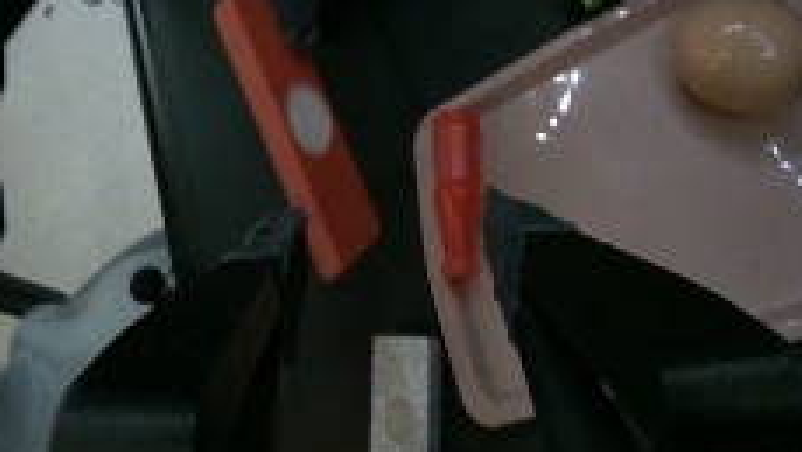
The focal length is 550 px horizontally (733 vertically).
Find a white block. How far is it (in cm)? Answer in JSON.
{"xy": [408, 369], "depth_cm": 34.2}
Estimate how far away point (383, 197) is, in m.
0.39
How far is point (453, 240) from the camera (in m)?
0.34
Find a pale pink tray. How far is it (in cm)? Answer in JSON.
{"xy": [597, 127], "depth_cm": 32.9}
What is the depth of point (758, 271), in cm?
27.5
